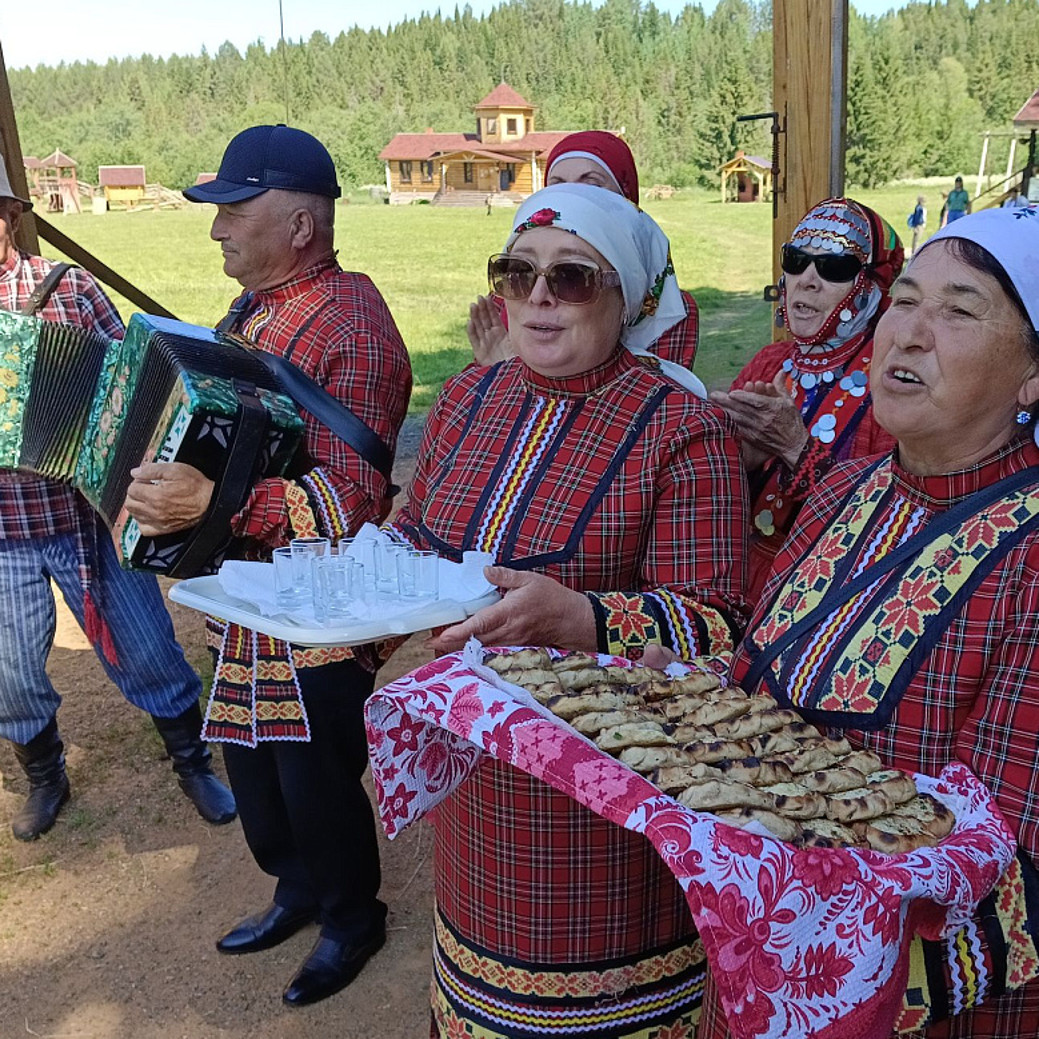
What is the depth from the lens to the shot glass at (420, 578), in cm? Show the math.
Edge pixels: (418, 550), (418, 600)
Physical size across the line of sight: about 8.9 cm
Size in pixels = 600 - 550 = 50 px
Focal length: about 1090 px
Depth = focal length * physical size / size in pixels = 1090 * 8.9 / 50 = 194.0 cm
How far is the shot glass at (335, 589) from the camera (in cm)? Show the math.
Edge pixels: (338, 556), (338, 620)
Physical size across the line of sight: about 11.6 cm
Size in pixels = 620 - 556 = 64 px
Depth = focal length * physical size / size in pixels = 1090 * 11.6 / 64 = 197.6 cm
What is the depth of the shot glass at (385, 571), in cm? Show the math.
Edge pixels: (390, 541), (381, 593)
Physical size across the line of sight: about 9.6 cm
Size in pixels = sqrt((390 - 381)^2 + (593 - 541)^2) = 53 px
Depth = focal length * physical size / size in pixels = 1090 * 9.6 / 53 = 197.4 cm
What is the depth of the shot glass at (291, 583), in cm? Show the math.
Edge pixels: (293, 547), (293, 611)
Physical size across the line of sight: about 11.9 cm
Size in pixels = 611 - 547 = 64 px
Depth = focal length * physical size / size in pixels = 1090 * 11.9 / 64 = 202.7 cm
